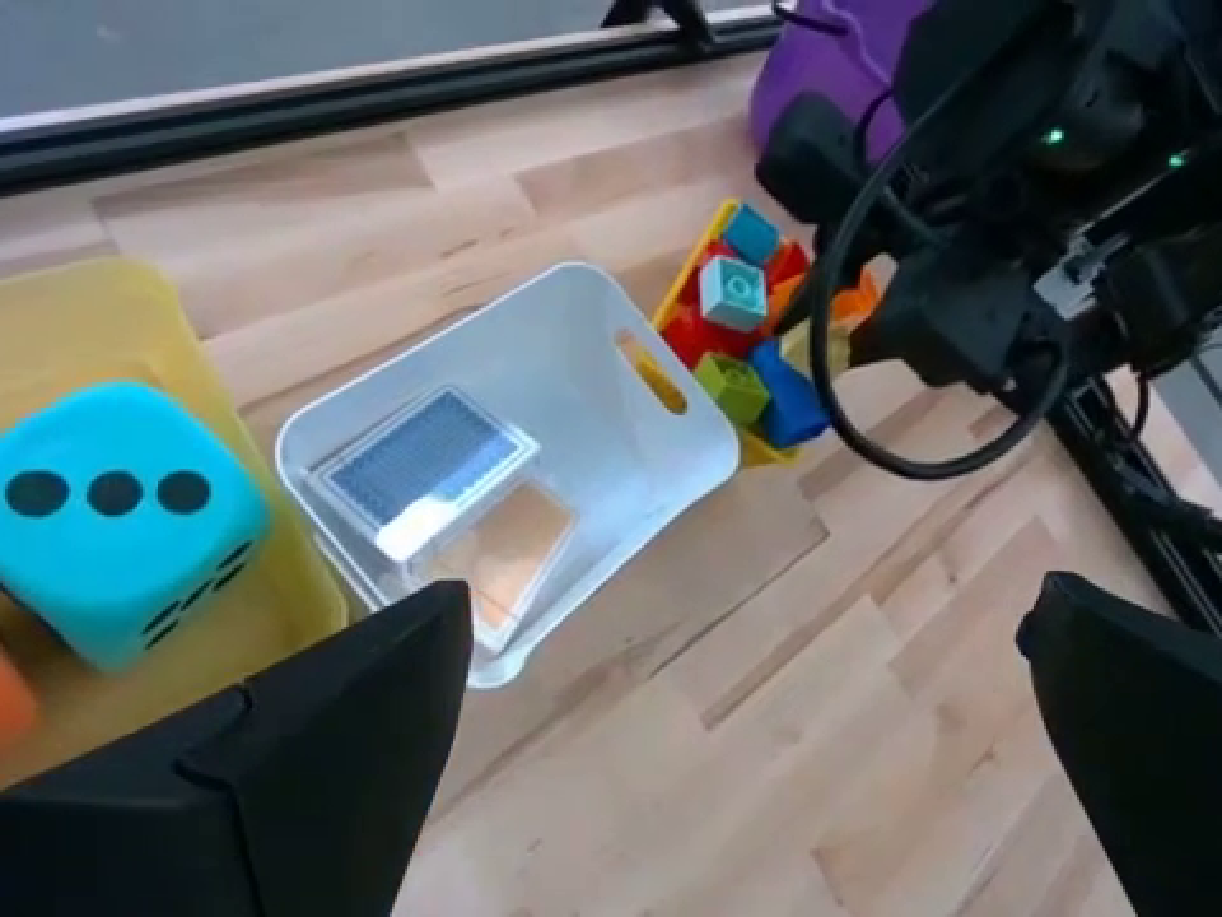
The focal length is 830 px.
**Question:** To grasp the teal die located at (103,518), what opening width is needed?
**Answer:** It's about 3.4 in across.

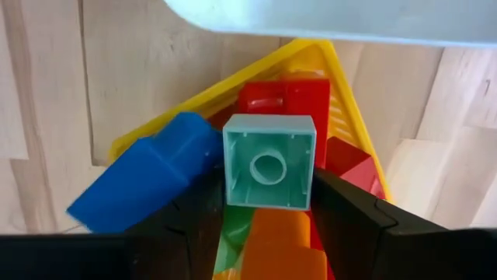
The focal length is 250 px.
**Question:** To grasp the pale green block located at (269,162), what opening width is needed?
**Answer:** It's about 1.2 in across.

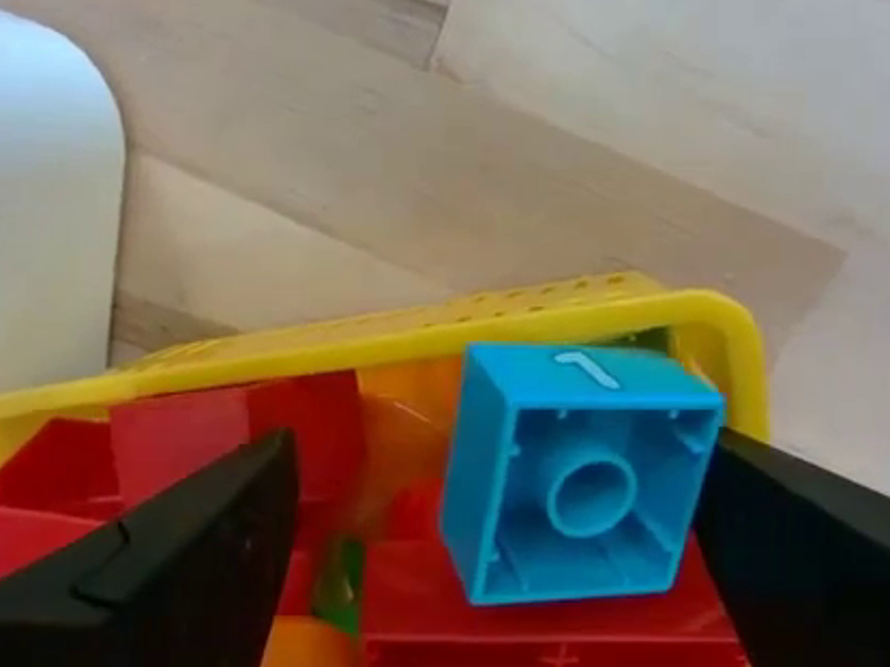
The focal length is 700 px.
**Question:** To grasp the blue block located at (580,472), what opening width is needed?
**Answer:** It's about 1.4 in across.

